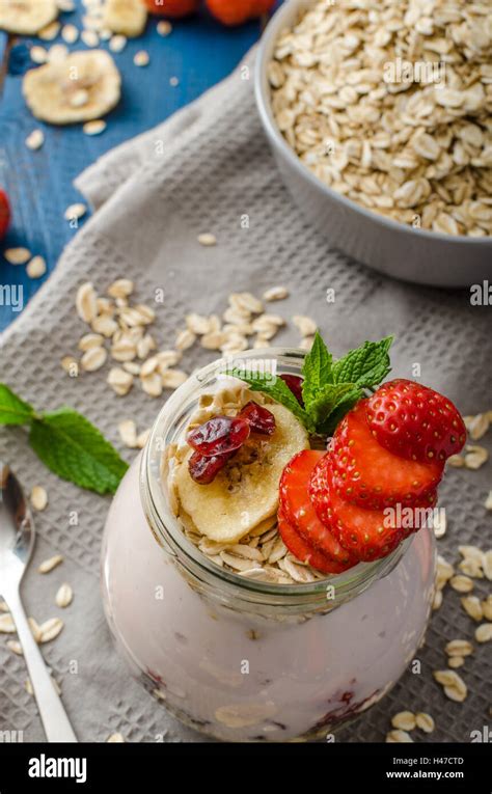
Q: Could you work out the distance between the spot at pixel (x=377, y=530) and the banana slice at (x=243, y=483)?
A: roughly 4.3 cm
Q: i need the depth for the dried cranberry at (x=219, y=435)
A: roughly 37.7 cm
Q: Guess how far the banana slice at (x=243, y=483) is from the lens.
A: roughly 38.9 cm
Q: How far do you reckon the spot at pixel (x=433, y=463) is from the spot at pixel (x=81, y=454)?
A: roughly 18.7 cm
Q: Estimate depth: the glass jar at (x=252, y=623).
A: roughly 39.1 cm
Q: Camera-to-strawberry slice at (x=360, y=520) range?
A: roughly 36.4 cm
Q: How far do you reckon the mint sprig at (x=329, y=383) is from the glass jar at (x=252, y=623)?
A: roughly 6.5 cm
